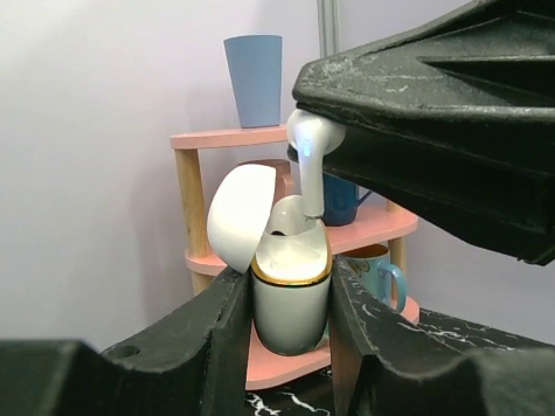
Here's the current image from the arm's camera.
### Which lies at a shorter distance from the camera: the surface at (317,399) or the surface at (292,296)?
The surface at (292,296)

### The surface at (327,352) is how far from the surface at (352,368)? (Unit: millimetres)
627 mm

### Which one is deeper in the image, the surface at (296,306) or the surface at (352,368)?
The surface at (296,306)

### How far does the surface at (384,8) lie from the point of view of this shot? (Unit: millimetres)
868 mm

### Report the depth value at the surface at (327,352). (Unit: millimetres)
672 mm

### Report the depth value at the surface at (0,106). (Unit: millimetres)
588 mm

### How far is the surface at (0,106) from the surface at (296,306)? (Unit: millimetres)
609 mm

